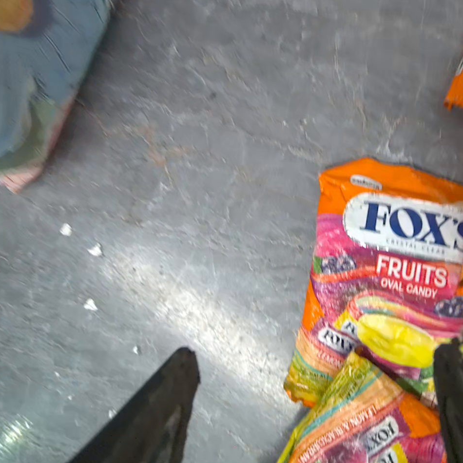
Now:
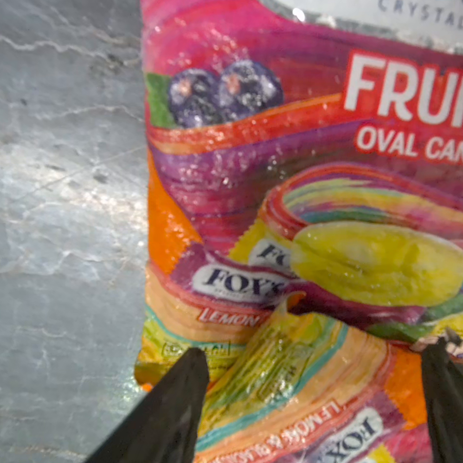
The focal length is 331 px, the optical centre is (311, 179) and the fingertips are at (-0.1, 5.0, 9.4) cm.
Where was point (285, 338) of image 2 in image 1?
[352, 365]
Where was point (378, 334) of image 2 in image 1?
[400, 386]
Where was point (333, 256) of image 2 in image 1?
[374, 331]
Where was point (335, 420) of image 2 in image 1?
[374, 418]
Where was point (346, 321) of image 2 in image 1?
[383, 373]
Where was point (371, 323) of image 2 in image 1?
[396, 377]
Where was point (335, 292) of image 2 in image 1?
[376, 353]
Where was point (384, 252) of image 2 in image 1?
[396, 332]
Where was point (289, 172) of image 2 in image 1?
[357, 292]
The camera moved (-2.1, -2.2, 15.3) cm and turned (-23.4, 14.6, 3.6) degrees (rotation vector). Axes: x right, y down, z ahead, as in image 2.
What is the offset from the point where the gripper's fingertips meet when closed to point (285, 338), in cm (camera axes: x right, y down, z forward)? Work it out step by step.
In image 1: (352, 365)
Lens distortion: small, but non-square pixels can throw off triangulation
Depth by eye ≈ 9.5 cm
Right of the camera ≈ -0.7 cm
Down from the camera ≈ 4.3 cm
From the fingertips = (right, down, depth) - fingertips = (-0.7, 4.3, 9.5) - (-0.1, 5.0, 9.4) = (-0.6, -0.7, 0.1) cm
Would closing now pinch that exact spot? yes
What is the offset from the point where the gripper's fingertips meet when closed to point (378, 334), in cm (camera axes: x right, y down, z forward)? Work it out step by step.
In image 1: (400, 386)
Lens distortion: small, but non-square pixels can throw off triangulation
Depth by eye ≈ 11.2 cm
Right of the camera ≈ 2.3 cm
Down from the camera ≈ 4.9 cm
From the fingertips = (right, down, depth) - fingertips = (2.3, 4.9, 11.2) - (-0.1, 5.0, 9.4) = (2.4, -0.1, 1.8) cm
Would closing now pinch that exact spot? no
